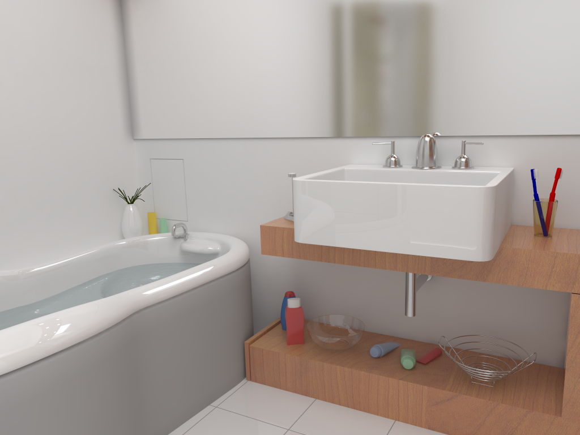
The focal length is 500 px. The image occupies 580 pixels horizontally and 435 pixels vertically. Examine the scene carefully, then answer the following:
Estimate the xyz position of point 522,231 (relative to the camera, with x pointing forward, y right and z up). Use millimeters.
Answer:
(1776, 822, -51)

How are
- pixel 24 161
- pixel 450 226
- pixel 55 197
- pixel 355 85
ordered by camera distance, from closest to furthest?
pixel 450 226 → pixel 355 85 → pixel 24 161 → pixel 55 197

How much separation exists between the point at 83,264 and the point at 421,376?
150cm

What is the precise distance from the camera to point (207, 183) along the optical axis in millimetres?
2577

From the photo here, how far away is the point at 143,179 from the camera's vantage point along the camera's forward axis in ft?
9.16

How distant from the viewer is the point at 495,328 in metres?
2.00

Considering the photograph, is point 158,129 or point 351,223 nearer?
point 351,223

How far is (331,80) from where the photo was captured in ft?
7.01

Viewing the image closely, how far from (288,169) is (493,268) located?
105 centimetres

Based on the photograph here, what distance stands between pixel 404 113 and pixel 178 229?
1375 mm

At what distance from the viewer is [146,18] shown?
2.56 meters

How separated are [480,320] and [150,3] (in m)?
2.15

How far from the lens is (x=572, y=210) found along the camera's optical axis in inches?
70.5

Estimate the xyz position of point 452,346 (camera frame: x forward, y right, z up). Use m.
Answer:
(2.10, 0.68, -0.54)

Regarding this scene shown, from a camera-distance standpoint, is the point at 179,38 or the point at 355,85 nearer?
the point at 355,85

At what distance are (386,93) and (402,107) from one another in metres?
0.09

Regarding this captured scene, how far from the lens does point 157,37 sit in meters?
2.55

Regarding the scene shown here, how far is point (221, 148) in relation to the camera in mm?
2492

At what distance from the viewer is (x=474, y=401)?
173 centimetres

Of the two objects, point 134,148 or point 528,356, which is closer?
point 528,356

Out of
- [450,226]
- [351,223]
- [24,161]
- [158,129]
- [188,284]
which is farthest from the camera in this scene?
[158,129]

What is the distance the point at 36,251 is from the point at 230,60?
1257 millimetres

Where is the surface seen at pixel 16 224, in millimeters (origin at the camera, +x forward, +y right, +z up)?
(2213, -1204, -29)
